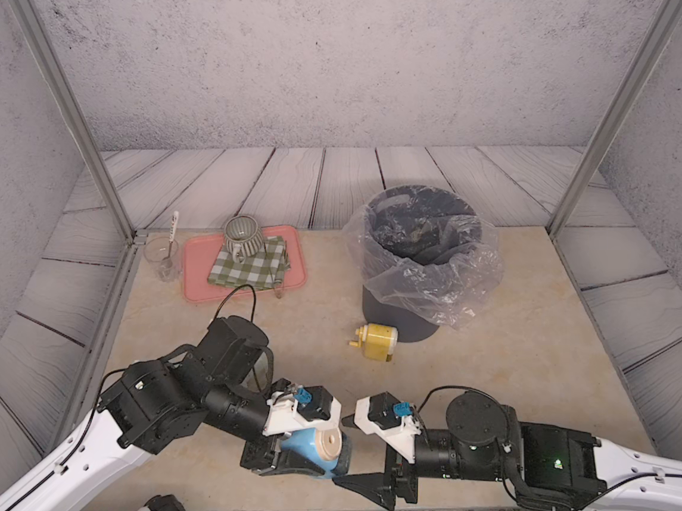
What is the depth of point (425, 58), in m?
0.920
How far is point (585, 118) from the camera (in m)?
1.020
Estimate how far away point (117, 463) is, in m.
0.419
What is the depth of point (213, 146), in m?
1.077
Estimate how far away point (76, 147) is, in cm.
103.0
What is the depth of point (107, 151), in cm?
107.7
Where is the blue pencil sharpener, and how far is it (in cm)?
(323, 446), 55.6 cm
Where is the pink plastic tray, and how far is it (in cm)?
(201, 251), 118.8 cm
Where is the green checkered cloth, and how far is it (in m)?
(268, 268), 1.132 m
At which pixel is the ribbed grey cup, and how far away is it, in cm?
(244, 240), 111.2 cm
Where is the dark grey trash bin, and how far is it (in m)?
(420, 242), 0.974 m
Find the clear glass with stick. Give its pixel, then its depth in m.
(164, 250), 1.126 m
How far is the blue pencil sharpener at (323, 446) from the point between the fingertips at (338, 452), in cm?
5.0
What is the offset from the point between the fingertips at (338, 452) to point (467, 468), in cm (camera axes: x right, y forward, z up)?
14.5, -7.9, 1.5
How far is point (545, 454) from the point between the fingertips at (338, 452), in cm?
24.8
